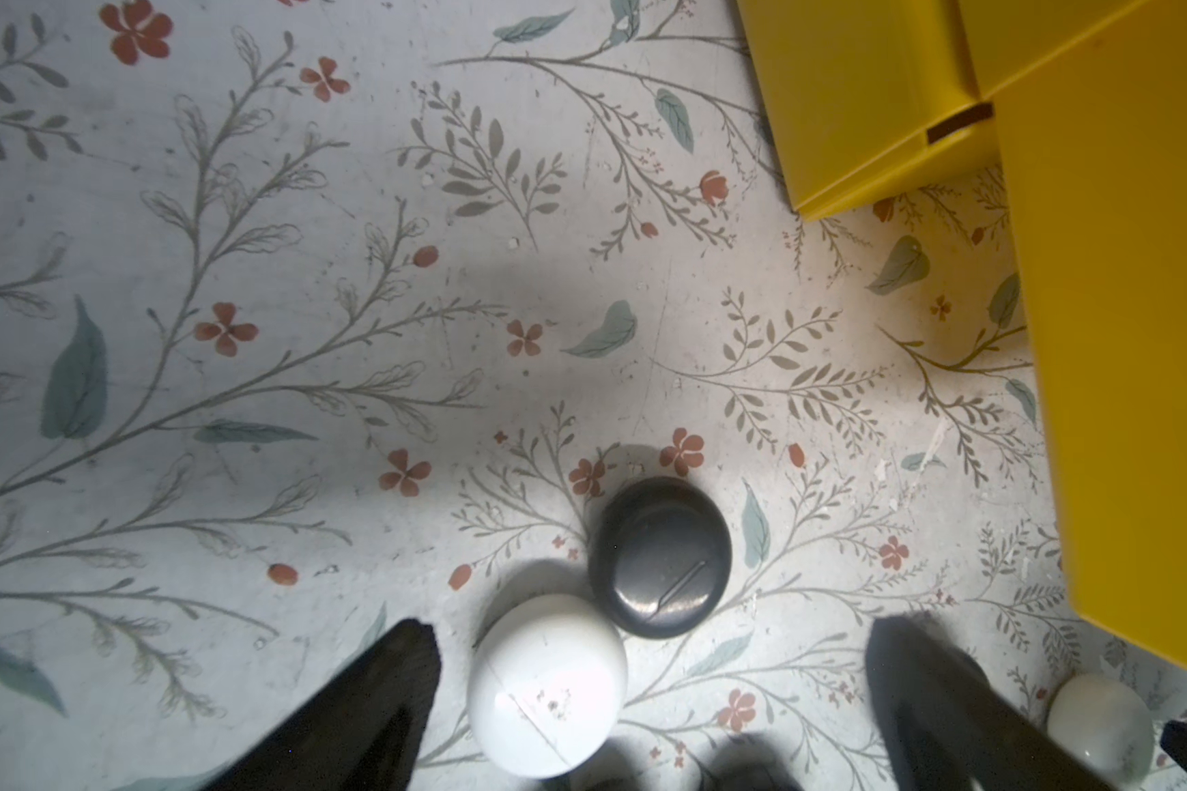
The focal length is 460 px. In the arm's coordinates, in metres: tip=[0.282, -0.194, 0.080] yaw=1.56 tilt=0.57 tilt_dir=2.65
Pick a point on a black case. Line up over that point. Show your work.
Black case: pixel (660, 556)
Spot straight below the gripper: (600, 559)
Offset right in the image ≈ 0.019 m
Offset up in the image ≈ 0.000 m
Image right, in the arm's axes = (cos(yaw), sin(yaw)) = (cos(1.56), sin(1.56)) = (0.011, 1.000)
Image up, in the arm's axes = (-sin(yaw), cos(yaw)) = (-1.000, 0.011)
Move = offset right × image right + offset up × image up = 0.019 × (0.011, 1.000) + 0.000 × (-1.000, 0.011) = (0.000, 0.019) m
Target = tip + move = (0.282, -0.194) + (0.000, 0.019) = (0.282, -0.175) m
Distance to move = √(0.000² + 0.019²) = 0.019 m
Lined up before moving (within 0.02 m)? 0.019 < 0.02, so yes
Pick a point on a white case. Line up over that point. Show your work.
White case: pixel (545, 684)
Spot straight below the gripper: (600, 559)
Offset right in the image ≈ -0.017 m
Offset up in the image ≈ -0.032 m
Image right, in the arm's axes = (cos(yaw), sin(yaw)) = (cos(1.56), sin(1.56)) = (0.011, 1.000)
Image up, in the arm's axes = (-sin(yaw), cos(yaw)) = (-1.000, 0.011)
Move = offset right × image right + offset up × image up = -0.017 × (0.011, 1.000) + (-0.032) × (-1.000, 0.011) = (0.032, -0.017) m
Target = tip + move = (0.282, -0.194) + (0.032, -0.017) = (0.314, -0.211) m
Distance to move = √(0.032² + (-0.017)²) = 0.036 m
Lined up before moving (within 0.02 m)? 0.036 ≥ 0.02, so no
